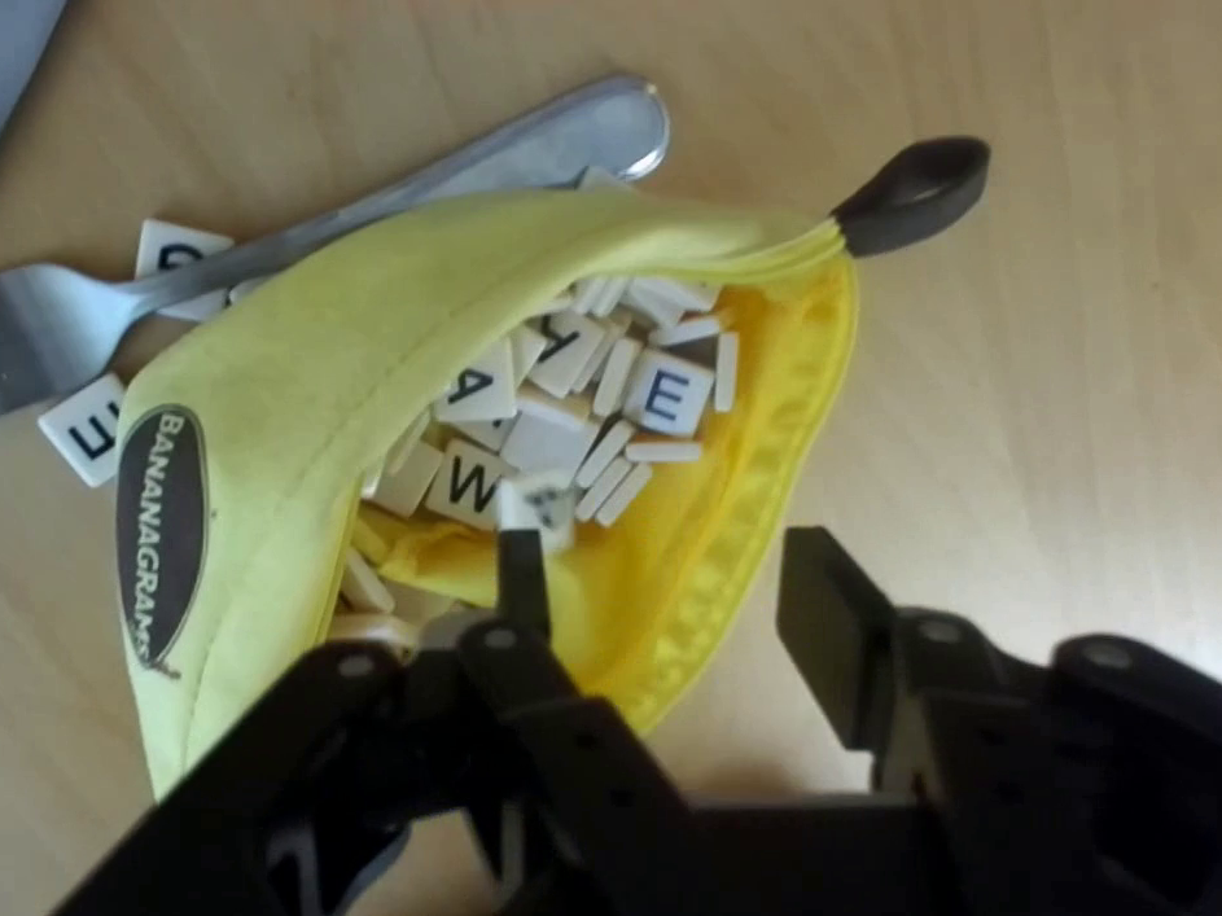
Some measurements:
<question>Does nudging the white tile at (666, 393) toward the right edge of the picture mean closing in on the fork at (27, 328) sideways?</question>
<answer>No.</answer>
<question>Taking x to grow rightward, would the offset dx = x_object - x_centre for the fork at (27, 328) be negative or positive?</question>
<answer>Negative.</answer>
